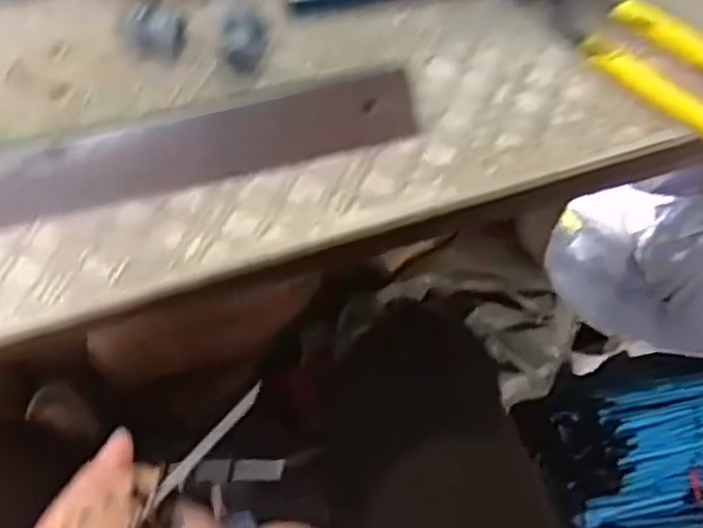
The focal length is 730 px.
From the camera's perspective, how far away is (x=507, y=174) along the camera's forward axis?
0.383 meters

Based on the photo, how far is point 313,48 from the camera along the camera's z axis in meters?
0.406

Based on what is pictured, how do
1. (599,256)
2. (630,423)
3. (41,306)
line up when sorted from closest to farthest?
1. (41,306)
2. (630,423)
3. (599,256)

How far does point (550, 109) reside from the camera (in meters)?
0.398

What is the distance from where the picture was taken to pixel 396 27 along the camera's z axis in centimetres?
41.6

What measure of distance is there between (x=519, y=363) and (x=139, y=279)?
695 millimetres

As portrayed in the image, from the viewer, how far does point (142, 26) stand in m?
0.383

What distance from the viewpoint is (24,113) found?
0.373 metres

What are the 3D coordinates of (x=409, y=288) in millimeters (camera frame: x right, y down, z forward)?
(76, 32, 993)

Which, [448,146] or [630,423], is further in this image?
[630,423]

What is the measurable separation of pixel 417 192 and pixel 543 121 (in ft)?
0.265

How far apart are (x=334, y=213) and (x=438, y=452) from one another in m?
0.248

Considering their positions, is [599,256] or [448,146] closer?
[448,146]

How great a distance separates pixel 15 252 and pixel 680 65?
13.99 inches

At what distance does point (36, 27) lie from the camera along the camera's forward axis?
39.9cm

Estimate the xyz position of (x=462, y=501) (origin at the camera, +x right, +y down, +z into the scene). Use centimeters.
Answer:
(7.7, 16.7, 52.9)

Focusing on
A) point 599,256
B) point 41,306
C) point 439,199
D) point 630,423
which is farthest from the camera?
point 599,256

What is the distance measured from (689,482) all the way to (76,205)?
897 millimetres

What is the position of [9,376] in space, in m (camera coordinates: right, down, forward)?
(-0.440, 0.144, 0.905)

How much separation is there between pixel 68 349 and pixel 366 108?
2.357ft

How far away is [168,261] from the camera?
34.7 centimetres

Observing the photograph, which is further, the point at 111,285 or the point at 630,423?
the point at 630,423

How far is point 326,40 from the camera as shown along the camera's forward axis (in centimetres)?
40.9
